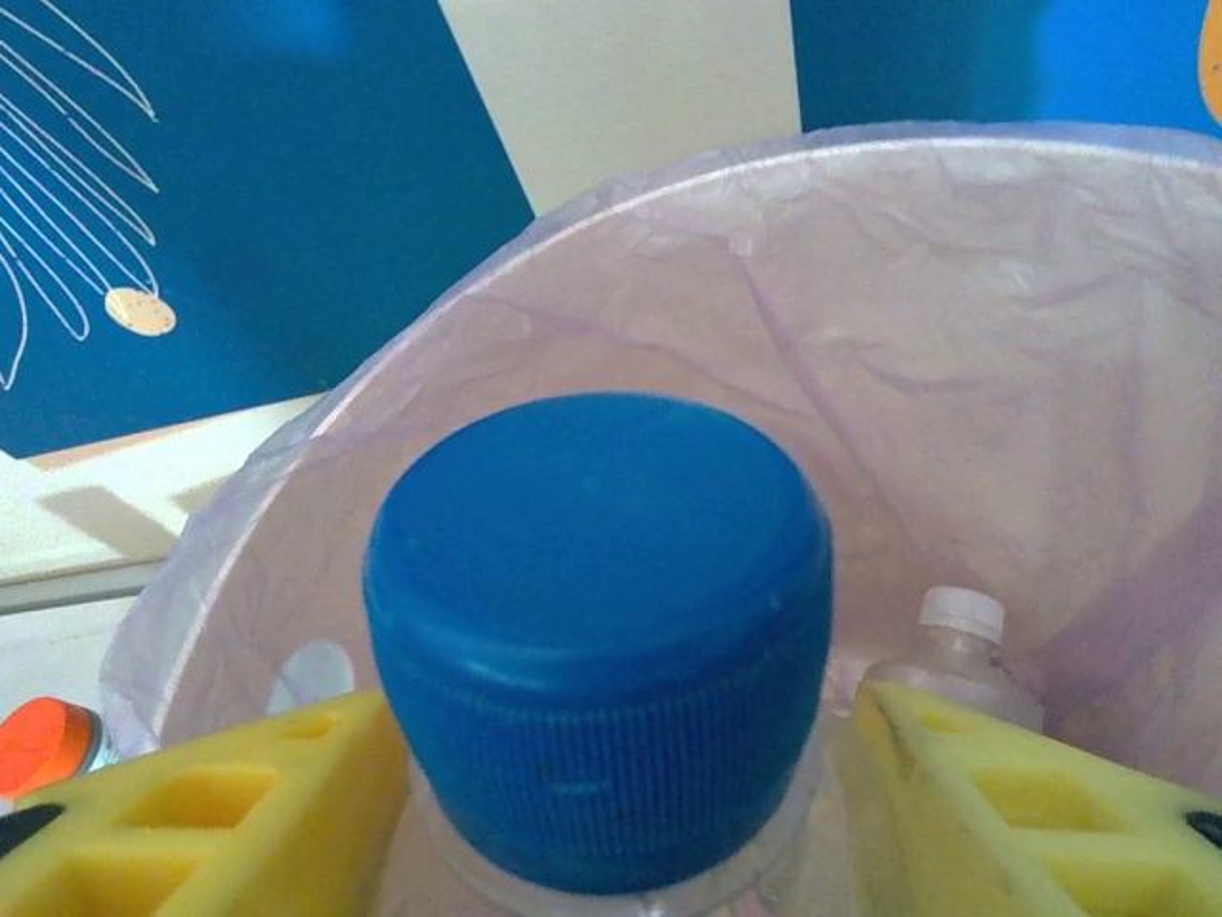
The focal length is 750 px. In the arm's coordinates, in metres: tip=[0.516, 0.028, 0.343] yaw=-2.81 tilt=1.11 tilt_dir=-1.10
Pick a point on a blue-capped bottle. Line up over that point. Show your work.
Blue-capped bottle: pixel (598, 631)
Spot straight below the gripper: (618, 726)
Error right in the image ≈ 0.009 m (as if seen from straight overhead; perspective puts the point's pixel left of the landing spot)
Error up in the image ≈ -0.004 m
Image right, in the arm's axes = (cos(yaw), sin(yaw)) = (cos(-2.81), sin(-2.81)) = (-0.946, -0.326)
Image up, in the arm's axes = (-sin(yaw), cos(yaw)) = (0.326, -0.946)
Move = error right × image right + error up × image up = 0.009 × (-0.946, -0.326) + (-0.004) × (0.326, -0.946) = (-0.010, 0.001) m
Goal = tip + move = (0.516, 0.028) + (-0.010, 0.001) = (0.506, 0.029) m
Length of the move = √((-0.010)² + 0.001²) = 0.010 m
Lined up already (within 0.02 m)? 0.010 < 0.02, so yes
